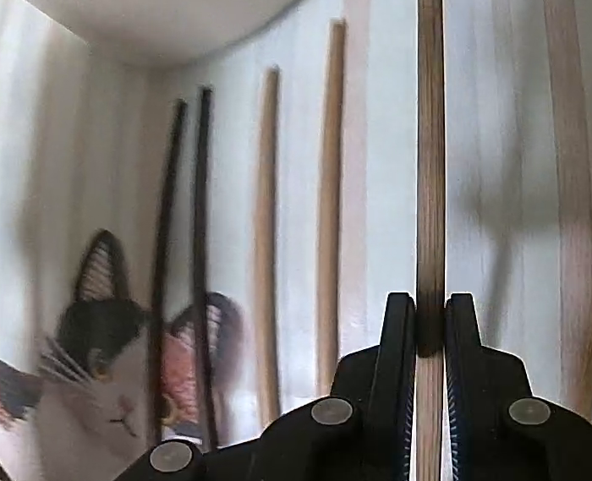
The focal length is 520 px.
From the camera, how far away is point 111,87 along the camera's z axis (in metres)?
0.252

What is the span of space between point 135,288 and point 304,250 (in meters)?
0.088

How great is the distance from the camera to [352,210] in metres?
0.208

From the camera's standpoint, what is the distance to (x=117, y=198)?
248 millimetres

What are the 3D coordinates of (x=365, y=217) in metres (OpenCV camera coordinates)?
(0.028, -0.009, 0.206)

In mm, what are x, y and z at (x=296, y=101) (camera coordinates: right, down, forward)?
(-1, -59, 218)

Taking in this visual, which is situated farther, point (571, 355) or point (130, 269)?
point (130, 269)

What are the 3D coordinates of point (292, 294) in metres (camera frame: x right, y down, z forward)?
(-0.002, 0.022, 0.216)

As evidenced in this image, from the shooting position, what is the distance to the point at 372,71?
0.207 m

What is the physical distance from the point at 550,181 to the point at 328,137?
0.092 meters

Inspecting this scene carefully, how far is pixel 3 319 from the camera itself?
10.94 inches

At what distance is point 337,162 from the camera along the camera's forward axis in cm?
21.1

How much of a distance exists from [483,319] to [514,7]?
131 mm

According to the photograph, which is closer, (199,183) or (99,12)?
(99,12)

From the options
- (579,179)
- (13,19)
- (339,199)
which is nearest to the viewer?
(579,179)

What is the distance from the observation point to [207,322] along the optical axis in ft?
0.750

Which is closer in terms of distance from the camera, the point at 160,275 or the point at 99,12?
the point at 99,12

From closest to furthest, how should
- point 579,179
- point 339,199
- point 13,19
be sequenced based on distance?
point 579,179, point 339,199, point 13,19

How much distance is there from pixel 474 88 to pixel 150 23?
13.7 cm

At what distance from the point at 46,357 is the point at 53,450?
0.182 ft

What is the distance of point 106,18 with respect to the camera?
185 mm

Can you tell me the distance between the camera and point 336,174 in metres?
0.211

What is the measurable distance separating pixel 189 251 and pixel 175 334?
39 millimetres
